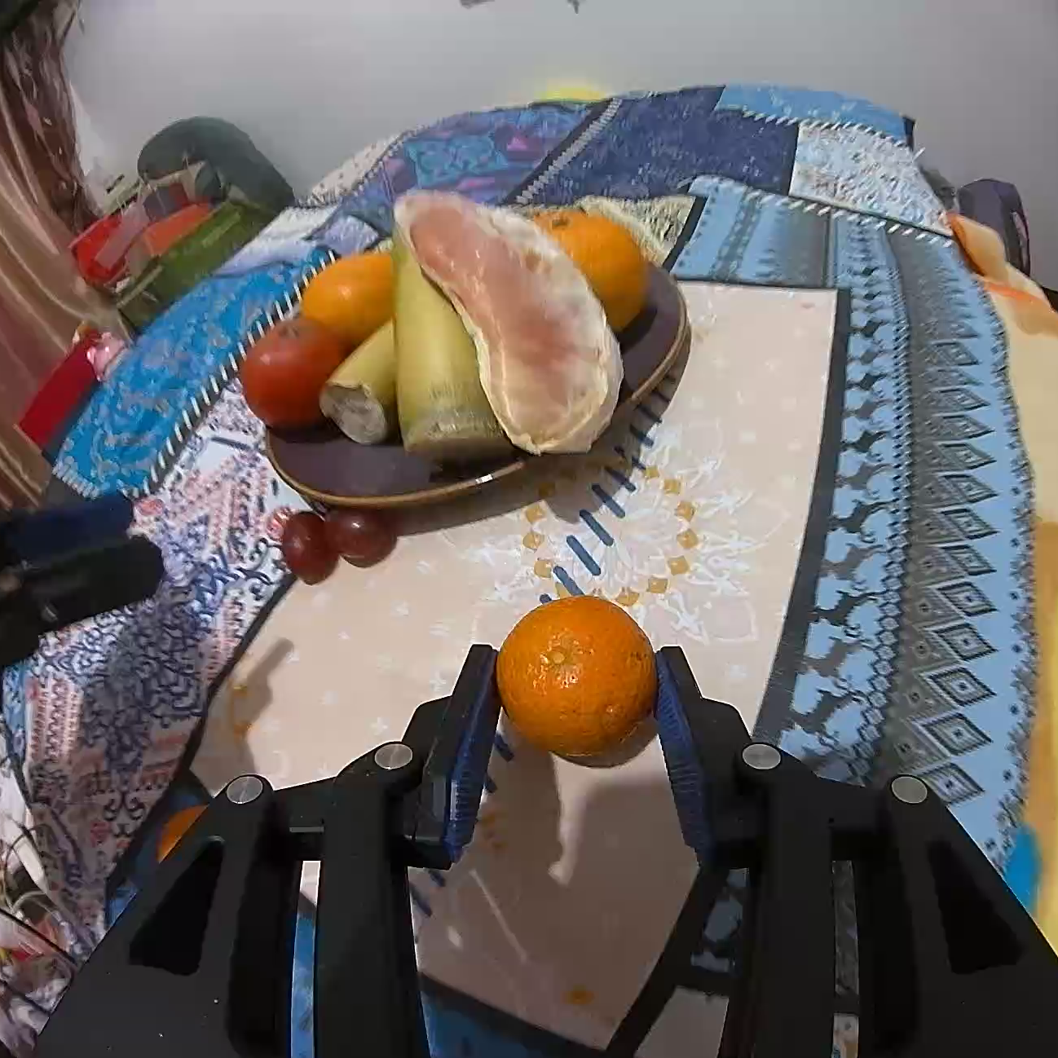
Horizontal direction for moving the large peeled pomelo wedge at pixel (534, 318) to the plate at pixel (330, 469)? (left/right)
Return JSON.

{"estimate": "left"}

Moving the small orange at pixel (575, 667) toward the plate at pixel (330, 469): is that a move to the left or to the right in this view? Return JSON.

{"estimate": "left"}

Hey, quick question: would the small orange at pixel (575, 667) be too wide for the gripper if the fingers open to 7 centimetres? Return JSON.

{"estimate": false}

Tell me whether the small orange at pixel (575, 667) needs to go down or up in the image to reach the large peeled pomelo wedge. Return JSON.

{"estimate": "up"}

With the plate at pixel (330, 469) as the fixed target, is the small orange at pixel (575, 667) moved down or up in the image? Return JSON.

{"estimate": "up"}

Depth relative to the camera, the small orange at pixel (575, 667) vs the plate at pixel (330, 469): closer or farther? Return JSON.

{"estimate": "closer"}

